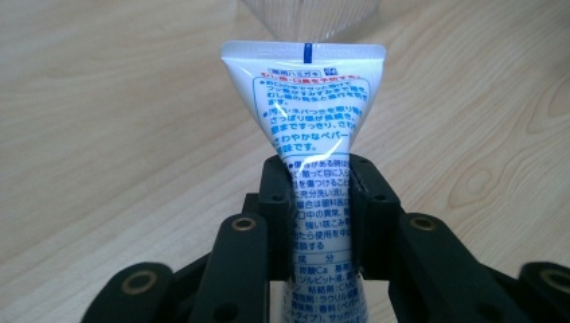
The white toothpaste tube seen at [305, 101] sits 10 cm from the camera.
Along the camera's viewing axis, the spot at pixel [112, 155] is 19 cm out.
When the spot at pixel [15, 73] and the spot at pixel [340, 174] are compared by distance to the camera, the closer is the spot at pixel [340, 174].
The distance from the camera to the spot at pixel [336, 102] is 10 cm.
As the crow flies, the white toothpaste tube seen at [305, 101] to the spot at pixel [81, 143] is 17 cm.
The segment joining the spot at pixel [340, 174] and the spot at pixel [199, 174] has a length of 12 cm.
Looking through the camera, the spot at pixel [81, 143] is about 19 cm away.
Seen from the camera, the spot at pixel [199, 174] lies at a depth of 19 cm.
